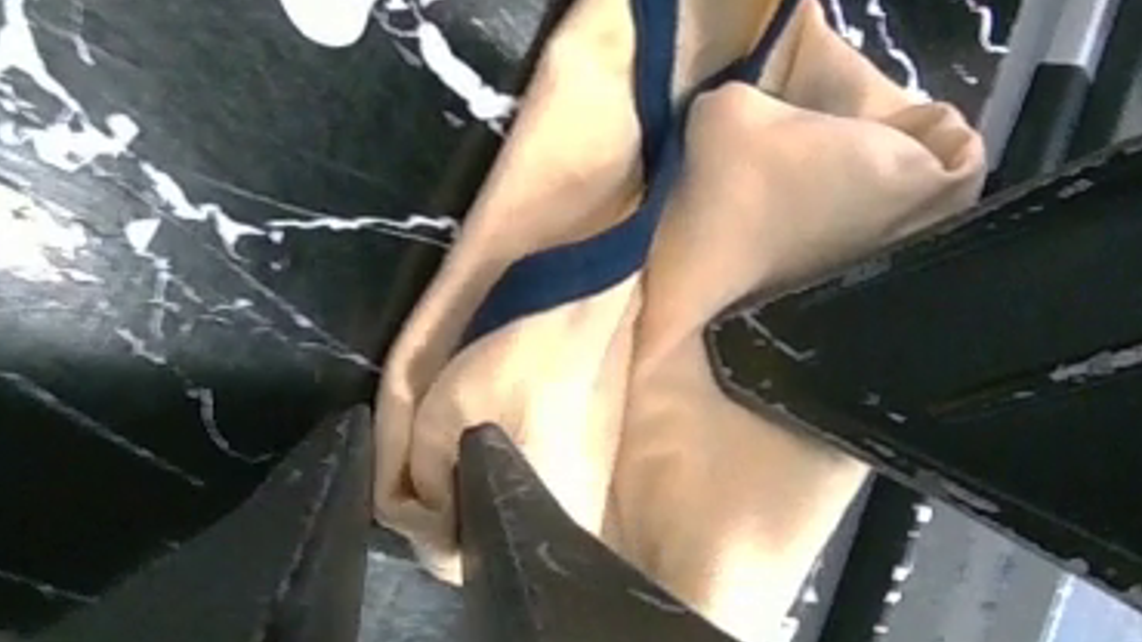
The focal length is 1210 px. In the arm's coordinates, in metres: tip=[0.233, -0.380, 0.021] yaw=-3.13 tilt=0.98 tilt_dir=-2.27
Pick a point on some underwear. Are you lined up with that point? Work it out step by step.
Underwear: at (662, 316)
Going straight down, the gripper lands at: (370, 440)
Error right in the image ≈ 0.050 m
Error up in the image ≈ 0.010 m
Image right, in the arm's axes = (cos(yaw), sin(yaw)) = (cos(-3.13), sin(-3.13)) = (-1.000, -0.012)
Image up, in the arm's axes = (-sin(yaw), cos(yaw)) = (0.012, -1.000)
Move = error right · image right + error up · image up = 0.050 · (-1.000, -0.012) + 0.010 · (0.012, -1.000) = (-0.050, -0.011) m
Goal = tip + move = (0.233, -0.380) + (-0.050, -0.011) = (0.183, -0.391) m
Distance to move = √((-0.050)² + (-0.011)²) = 0.051 m
Lined up (within 0.02 m)? 0.051 ≥ 0.02, so no
